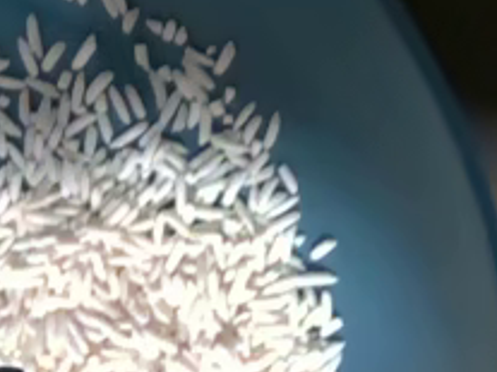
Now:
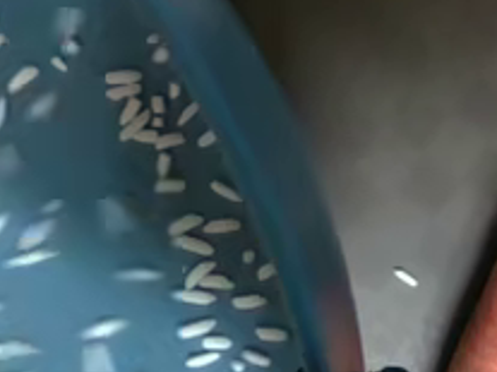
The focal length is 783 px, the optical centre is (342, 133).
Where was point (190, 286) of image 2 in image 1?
out of view
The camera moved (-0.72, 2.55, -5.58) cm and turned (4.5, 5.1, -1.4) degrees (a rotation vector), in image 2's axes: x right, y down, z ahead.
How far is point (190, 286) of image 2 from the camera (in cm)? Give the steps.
In image 1: out of view, so can't triangulate
Depth by eye ~ 11.6 cm
